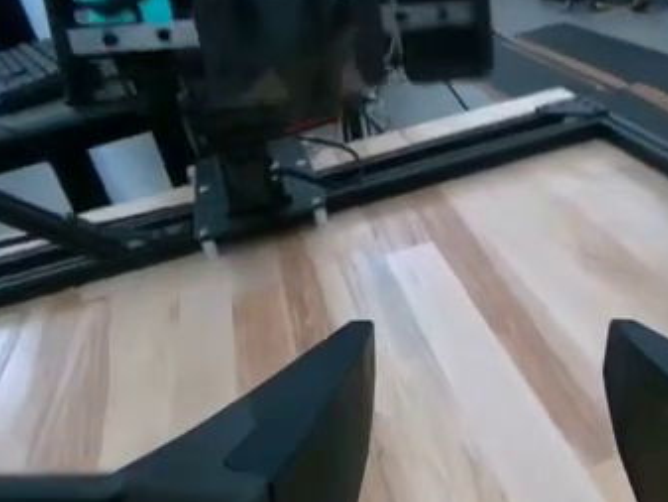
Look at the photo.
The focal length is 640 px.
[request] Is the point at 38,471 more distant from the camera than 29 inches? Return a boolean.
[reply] false
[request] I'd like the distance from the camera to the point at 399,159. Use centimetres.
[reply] 70.7
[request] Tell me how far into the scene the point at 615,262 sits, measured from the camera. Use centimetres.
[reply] 46.6
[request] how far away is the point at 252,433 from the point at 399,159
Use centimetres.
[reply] 65.5
